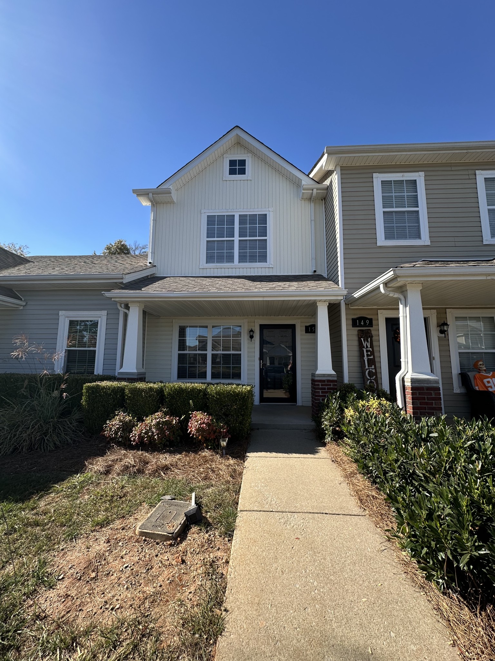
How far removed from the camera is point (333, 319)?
7.60 meters

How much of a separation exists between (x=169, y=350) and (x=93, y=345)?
2023 mm

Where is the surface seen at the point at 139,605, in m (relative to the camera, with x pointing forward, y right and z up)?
(1.87, -0.71, -1.80)

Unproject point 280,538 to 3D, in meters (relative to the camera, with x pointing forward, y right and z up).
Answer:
(2.58, 0.30, -1.88)

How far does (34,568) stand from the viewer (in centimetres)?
220

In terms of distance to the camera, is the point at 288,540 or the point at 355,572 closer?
the point at 355,572

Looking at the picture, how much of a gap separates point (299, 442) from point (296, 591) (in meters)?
3.29

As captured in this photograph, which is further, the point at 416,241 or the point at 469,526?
the point at 416,241

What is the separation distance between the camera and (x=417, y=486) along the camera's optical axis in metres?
2.63

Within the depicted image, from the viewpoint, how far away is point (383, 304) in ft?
21.6

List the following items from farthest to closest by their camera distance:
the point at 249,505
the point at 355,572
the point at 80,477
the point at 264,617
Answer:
the point at 80,477, the point at 249,505, the point at 355,572, the point at 264,617

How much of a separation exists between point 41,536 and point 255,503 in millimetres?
2039

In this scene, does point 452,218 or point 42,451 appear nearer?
point 42,451

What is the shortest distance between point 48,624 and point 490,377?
7969mm

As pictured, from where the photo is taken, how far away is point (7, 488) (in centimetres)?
350

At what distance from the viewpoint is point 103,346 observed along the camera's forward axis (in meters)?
7.70

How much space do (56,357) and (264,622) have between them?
5.50 m

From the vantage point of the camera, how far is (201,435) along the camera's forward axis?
4.69m

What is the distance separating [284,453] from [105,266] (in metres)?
7.16

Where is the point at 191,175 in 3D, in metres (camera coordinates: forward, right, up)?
(8.54, -1.69, 4.65)

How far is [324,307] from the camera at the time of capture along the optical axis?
249 inches

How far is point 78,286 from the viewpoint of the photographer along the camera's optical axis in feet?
24.9

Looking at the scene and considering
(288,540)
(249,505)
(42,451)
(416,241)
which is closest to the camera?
(288,540)
